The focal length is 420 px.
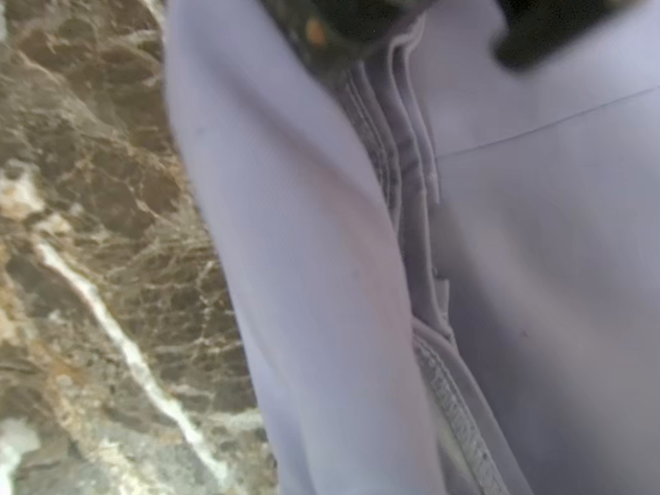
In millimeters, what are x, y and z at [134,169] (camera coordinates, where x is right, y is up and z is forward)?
(-57, 21, 131)

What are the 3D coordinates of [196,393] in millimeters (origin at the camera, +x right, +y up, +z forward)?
(-35, -37, 116)

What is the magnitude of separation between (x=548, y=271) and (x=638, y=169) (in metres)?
0.04

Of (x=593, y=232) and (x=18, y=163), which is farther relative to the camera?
(x=18, y=163)

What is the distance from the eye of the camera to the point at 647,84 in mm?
116

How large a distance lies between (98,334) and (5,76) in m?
0.08

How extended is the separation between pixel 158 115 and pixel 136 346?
0.06m

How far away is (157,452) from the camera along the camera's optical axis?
0.370ft

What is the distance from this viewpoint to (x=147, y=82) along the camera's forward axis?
13.8 cm

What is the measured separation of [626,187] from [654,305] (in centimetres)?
3.2

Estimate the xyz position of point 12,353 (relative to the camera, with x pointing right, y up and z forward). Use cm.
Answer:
(-8.3, -2.6, 12.0)

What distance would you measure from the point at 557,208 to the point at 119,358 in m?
0.13

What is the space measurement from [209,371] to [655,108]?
14.6 cm

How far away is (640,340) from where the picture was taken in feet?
0.35

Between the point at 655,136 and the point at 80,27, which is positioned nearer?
the point at 655,136

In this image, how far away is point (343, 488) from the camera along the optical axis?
68 millimetres

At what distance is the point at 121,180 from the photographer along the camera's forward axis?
0.428 ft

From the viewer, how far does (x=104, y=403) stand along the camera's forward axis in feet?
0.38

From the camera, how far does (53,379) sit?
118 mm

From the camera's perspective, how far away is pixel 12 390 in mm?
118
